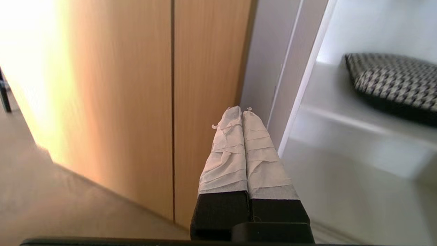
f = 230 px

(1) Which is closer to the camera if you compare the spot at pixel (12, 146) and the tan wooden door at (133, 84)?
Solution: tan wooden door at (133, 84)
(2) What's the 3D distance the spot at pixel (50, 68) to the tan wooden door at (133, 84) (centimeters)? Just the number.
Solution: 29.7
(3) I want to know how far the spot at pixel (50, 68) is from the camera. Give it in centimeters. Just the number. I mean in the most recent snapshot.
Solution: 62.1
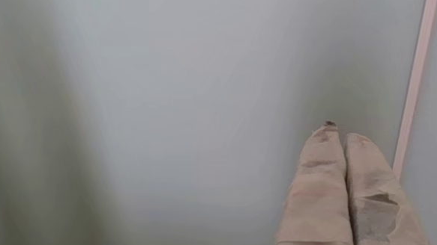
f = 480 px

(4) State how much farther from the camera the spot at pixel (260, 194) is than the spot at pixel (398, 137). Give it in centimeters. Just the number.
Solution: 8.1
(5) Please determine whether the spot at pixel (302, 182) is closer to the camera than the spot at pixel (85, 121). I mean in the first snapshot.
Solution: Nope.
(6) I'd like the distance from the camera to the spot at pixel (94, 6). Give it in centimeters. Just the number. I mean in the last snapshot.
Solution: 54.1
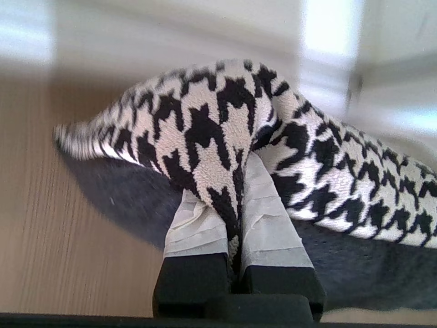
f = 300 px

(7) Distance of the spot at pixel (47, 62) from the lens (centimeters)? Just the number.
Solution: 38.6
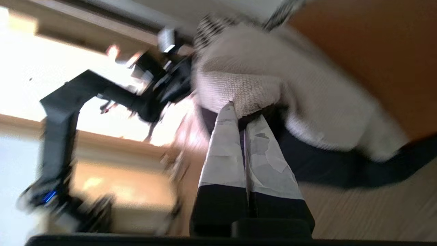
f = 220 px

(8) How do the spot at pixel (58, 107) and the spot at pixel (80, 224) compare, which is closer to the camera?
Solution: spot at pixel (58, 107)
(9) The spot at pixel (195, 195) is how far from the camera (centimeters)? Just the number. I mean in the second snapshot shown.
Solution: 63.3
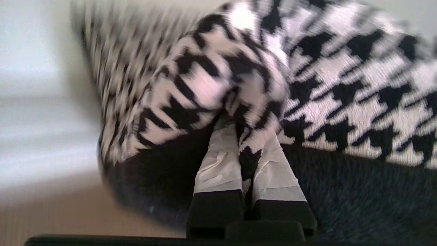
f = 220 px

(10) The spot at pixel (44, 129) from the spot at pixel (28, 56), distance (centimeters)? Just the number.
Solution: 8.6
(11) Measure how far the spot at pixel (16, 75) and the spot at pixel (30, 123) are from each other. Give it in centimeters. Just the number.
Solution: 5.4
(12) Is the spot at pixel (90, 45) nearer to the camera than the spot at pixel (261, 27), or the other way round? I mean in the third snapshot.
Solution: spot at pixel (90, 45)
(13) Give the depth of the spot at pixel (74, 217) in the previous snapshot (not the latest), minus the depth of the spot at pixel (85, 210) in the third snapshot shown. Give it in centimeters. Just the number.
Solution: 23.5
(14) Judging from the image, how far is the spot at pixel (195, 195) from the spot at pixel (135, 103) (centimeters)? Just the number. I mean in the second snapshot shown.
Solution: 14.0
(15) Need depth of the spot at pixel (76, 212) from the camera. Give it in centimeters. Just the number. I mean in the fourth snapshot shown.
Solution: 67.4
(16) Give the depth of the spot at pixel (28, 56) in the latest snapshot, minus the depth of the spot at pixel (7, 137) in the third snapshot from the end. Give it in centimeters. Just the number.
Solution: -13.9
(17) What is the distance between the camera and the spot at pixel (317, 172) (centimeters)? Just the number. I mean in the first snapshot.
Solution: 101.7
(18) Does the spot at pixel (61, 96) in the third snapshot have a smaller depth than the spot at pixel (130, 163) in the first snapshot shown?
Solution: Yep.
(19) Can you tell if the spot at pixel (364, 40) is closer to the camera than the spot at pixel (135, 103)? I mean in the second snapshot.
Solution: Yep.
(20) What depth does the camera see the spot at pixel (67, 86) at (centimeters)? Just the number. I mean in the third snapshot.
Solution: 40.5
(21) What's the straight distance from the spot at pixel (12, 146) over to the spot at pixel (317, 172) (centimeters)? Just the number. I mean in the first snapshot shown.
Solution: 148.4
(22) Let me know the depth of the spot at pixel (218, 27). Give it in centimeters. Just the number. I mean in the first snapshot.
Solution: 39.1
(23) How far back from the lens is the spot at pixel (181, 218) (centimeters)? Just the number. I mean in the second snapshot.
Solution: 65.8
